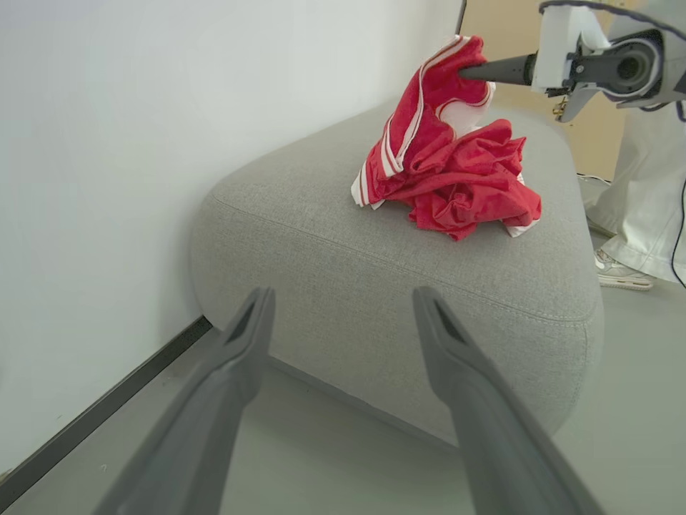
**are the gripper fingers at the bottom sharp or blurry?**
blurry

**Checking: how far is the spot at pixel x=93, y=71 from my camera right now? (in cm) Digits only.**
34.9

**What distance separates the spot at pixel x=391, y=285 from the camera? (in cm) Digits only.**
39.1

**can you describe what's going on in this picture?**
a robot arm is holding up part of a crumpled red and white cloth on a grey upholstered seat next to a pale wall, with someone in light trousers standing nearby.

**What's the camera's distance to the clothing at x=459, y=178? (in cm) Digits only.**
34.6

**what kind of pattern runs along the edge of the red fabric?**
white stripes

